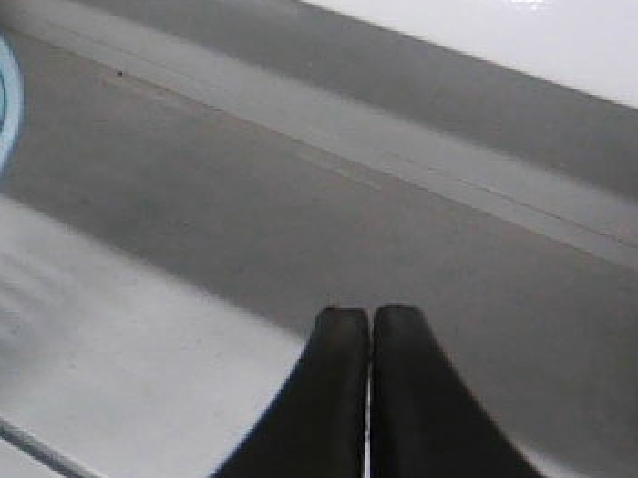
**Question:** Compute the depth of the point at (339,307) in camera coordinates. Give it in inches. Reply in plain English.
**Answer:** The point at (339,307) has a depth from the camera of 22.7 in.

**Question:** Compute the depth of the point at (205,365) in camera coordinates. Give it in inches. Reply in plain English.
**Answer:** The point at (205,365) has a depth from the camera of 20.8 in.

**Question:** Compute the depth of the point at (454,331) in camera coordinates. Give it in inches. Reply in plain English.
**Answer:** The point at (454,331) has a depth from the camera of 22.6 in.

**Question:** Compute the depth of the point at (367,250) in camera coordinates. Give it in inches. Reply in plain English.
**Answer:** The point at (367,250) has a depth from the camera of 24.9 in.

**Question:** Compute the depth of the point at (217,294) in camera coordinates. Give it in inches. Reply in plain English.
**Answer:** The point at (217,294) has a depth from the camera of 22.7 in.

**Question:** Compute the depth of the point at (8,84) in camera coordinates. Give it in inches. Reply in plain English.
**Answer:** The point at (8,84) has a depth from the camera of 16.0 in.

